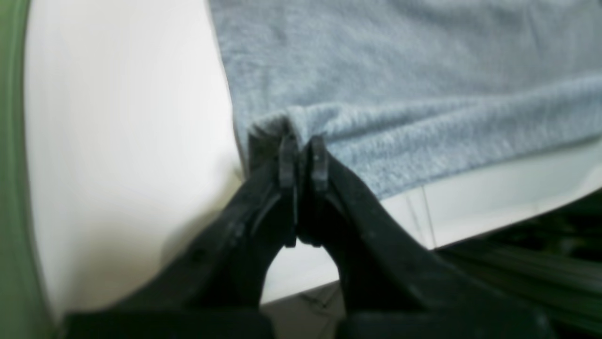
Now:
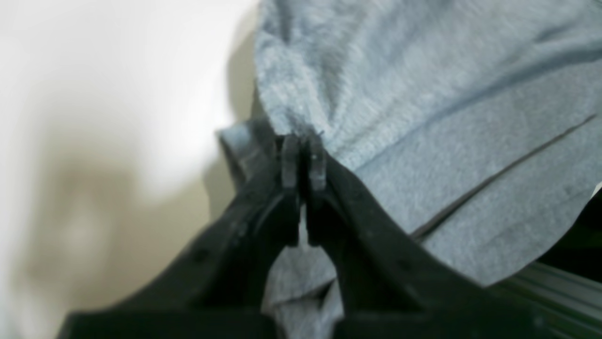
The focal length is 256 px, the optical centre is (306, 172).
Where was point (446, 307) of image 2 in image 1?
on the gripper
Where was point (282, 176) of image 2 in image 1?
on the gripper
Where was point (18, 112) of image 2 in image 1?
out of view
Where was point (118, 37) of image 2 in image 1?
out of view
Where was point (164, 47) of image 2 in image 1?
out of view
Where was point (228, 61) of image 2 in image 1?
out of view
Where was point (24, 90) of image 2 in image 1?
out of view
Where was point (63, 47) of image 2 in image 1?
out of view
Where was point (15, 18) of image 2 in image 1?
out of view
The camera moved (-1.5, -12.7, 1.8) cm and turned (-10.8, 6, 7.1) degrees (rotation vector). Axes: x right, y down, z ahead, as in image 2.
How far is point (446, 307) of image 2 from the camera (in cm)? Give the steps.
Match in image 1: it moves with the camera, so can't triangulate
Depth ≈ 4.8 cm
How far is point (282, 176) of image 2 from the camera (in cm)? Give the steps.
Match in image 1: it moves with the camera, so can't triangulate
Depth ≈ 9.2 cm
